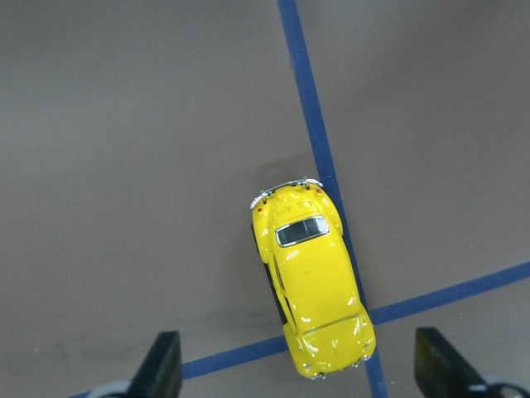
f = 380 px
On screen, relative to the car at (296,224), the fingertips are lower.
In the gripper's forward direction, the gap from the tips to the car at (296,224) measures 1.4 inches.
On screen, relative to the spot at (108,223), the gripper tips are lower.
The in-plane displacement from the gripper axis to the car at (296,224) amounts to 0.1 inches to the right and 1.7 inches up.
